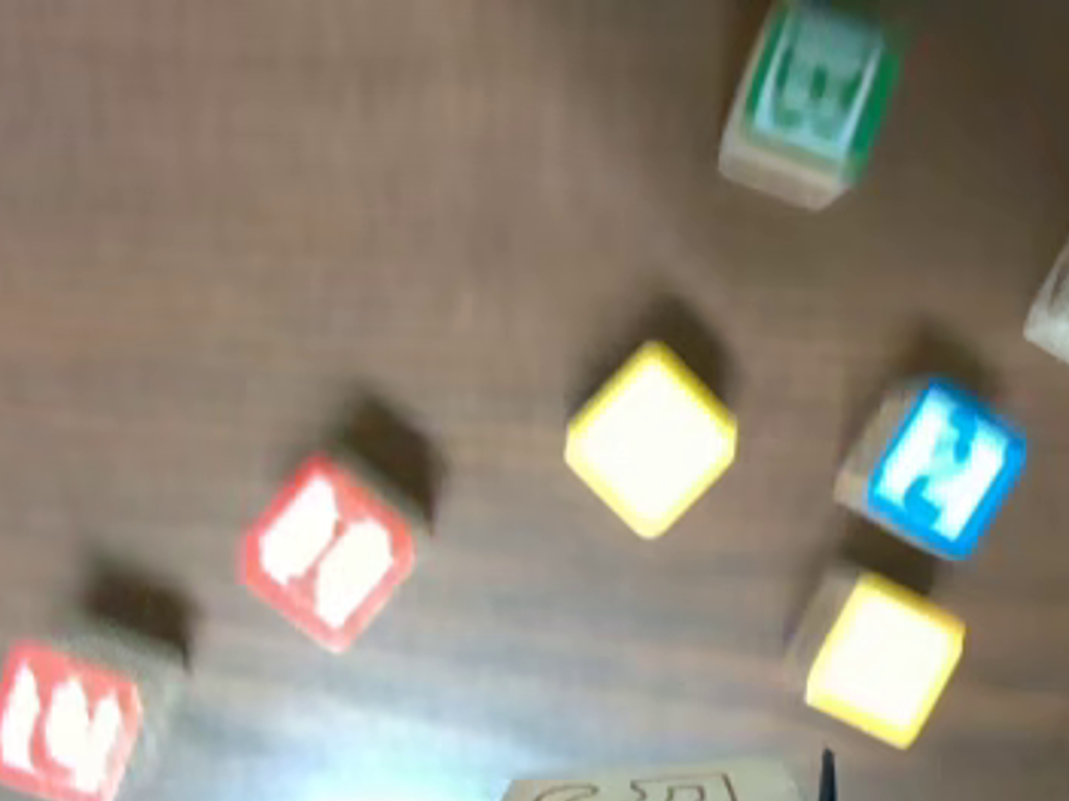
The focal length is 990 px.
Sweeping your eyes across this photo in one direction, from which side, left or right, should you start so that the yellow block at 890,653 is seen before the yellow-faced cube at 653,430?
right
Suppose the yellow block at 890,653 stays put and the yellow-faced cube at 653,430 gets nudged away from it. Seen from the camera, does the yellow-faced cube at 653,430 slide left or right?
left
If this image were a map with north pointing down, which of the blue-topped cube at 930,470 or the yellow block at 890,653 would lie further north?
the yellow block
